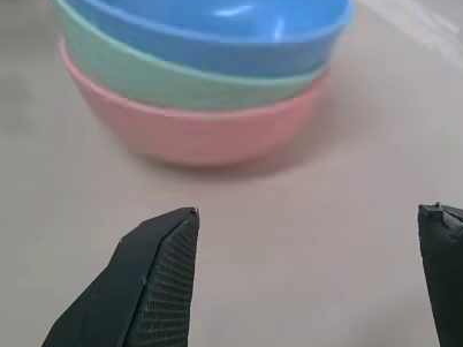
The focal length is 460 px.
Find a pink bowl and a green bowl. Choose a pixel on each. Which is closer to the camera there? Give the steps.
Pink bowl: at (195, 131), depth ≈ 19.2 cm
Green bowl: at (156, 68), depth ≈ 17.1 cm
Depths: 17.1 < 19.2
Closer to the camera: green bowl
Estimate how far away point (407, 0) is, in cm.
44.1
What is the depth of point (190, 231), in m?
0.09
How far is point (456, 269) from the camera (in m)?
0.08
